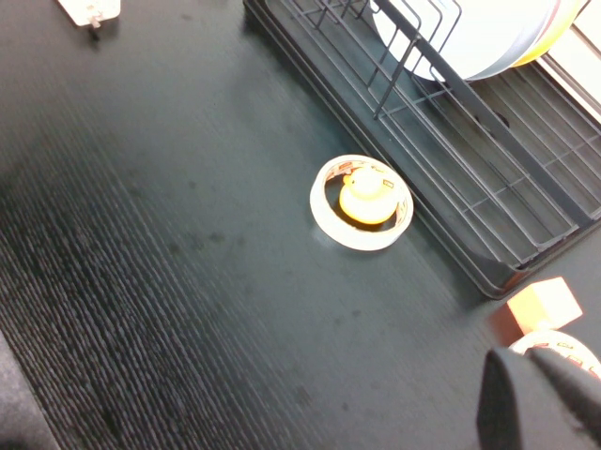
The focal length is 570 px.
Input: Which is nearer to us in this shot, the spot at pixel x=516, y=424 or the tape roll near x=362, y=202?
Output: spot at pixel x=516, y=424
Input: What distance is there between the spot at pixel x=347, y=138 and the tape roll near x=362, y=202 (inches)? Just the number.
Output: 3.8
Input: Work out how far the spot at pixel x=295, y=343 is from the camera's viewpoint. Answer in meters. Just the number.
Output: 0.436
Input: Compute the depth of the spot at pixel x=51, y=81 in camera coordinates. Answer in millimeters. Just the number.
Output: 490
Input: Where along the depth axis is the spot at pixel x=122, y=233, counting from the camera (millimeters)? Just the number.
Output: 439
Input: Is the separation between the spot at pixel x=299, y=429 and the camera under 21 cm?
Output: no
